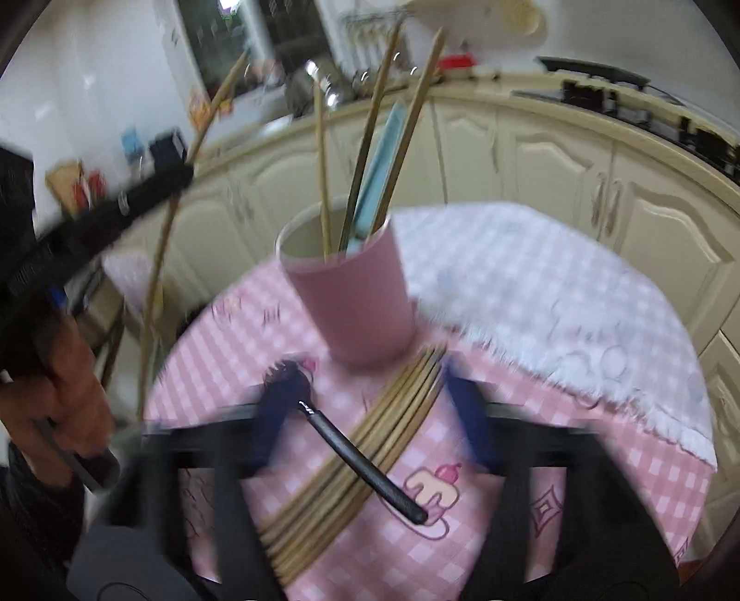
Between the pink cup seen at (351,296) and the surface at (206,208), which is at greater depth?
The surface at (206,208)
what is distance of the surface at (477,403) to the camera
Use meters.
0.083 meters
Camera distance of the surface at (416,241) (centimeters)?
33.2 centimeters
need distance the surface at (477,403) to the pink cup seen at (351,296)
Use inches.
4.2 inches
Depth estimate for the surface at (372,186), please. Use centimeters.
18.6 centimeters
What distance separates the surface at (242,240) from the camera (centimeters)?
109.0 centimeters
